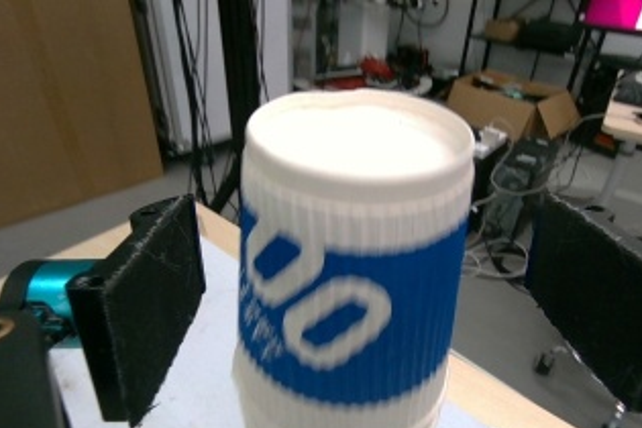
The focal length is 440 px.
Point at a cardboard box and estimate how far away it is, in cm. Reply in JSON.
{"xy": [528, 107], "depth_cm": 223.1}
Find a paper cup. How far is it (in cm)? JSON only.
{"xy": [353, 390], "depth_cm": 12.0}
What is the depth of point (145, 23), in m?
1.84
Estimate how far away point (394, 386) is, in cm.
12.1
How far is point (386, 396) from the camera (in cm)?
12.2
